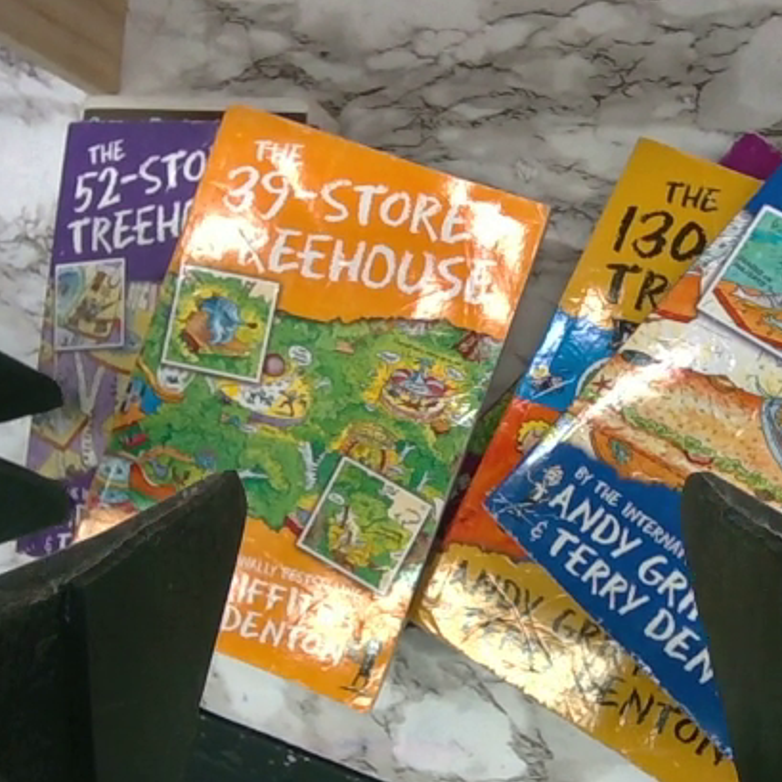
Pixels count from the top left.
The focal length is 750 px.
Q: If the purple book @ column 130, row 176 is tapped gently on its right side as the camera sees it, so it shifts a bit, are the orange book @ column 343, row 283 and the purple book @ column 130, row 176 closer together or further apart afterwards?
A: further apart
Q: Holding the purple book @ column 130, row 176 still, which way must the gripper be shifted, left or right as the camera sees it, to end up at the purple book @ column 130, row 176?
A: left
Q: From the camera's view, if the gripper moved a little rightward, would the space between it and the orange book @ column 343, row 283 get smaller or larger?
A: larger
